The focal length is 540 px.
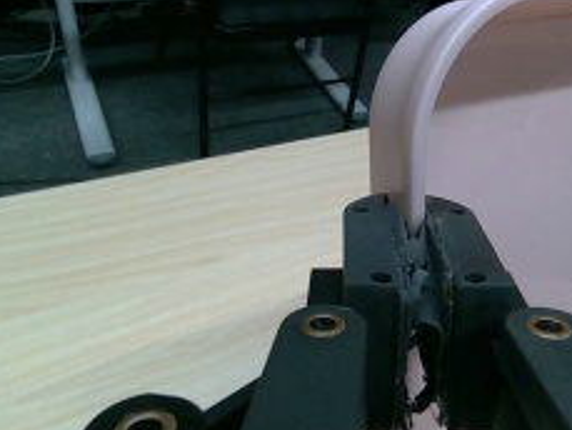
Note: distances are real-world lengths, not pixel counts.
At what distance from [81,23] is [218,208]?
154.2 cm

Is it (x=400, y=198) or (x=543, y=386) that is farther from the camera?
(x=400, y=198)

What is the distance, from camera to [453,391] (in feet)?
0.256

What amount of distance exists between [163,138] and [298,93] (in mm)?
467

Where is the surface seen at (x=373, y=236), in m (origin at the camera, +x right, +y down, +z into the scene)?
(0.015, 0.004, 0.092)

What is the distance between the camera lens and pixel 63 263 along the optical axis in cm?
39.7

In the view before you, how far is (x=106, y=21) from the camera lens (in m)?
1.850

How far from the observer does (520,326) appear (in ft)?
0.226

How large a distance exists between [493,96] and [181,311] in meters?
0.281

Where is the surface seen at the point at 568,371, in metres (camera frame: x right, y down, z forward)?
(0.033, 0.018, 0.059)

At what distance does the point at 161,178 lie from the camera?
0.469 m

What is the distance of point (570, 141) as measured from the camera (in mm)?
164

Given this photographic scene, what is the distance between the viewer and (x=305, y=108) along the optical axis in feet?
5.547

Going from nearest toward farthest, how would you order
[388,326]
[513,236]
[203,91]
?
[388,326]
[513,236]
[203,91]

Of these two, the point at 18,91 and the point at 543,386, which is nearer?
the point at 543,386

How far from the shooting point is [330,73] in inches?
71.93

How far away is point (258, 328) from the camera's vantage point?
36.6 centimetres

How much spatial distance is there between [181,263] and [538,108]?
0.978 feet

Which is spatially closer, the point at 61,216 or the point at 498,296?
the point at 498,296

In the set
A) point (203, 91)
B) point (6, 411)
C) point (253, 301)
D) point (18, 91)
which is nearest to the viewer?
point (6, 411)

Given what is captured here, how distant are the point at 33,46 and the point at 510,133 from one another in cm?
193.0

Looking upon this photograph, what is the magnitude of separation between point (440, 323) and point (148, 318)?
0.313 meters

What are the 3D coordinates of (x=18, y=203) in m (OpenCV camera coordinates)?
(-0.199, -0.008, 0.436)
